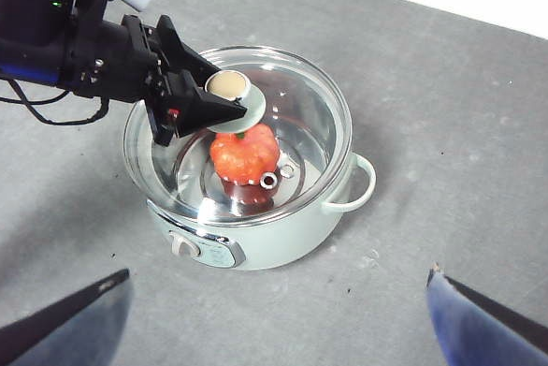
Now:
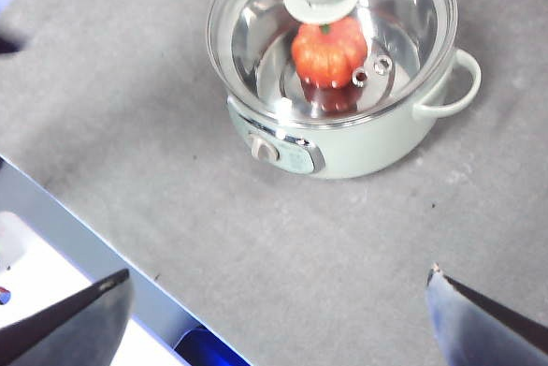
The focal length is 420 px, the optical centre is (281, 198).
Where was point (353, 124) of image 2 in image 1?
[270, 219]
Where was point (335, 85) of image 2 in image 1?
[252, 183]
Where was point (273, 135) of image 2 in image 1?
[193, 233]
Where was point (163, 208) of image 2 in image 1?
hidden
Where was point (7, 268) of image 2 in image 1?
out of view
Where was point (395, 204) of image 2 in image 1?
[314, 291]
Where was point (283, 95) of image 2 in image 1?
[204, 192]
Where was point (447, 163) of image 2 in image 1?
[358, 249]
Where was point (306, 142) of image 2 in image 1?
[226, 239]
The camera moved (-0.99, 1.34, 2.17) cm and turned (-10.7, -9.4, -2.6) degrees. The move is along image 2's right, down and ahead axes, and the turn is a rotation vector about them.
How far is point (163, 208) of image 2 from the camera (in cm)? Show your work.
Same point in image 1: hidden, so can't triangulate
Estimated depth ≈ 53.2 cm
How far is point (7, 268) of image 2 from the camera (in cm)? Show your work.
Same point in image 1: out of view, so can't triangulate
Estimated depth ≈ 53.6 cm
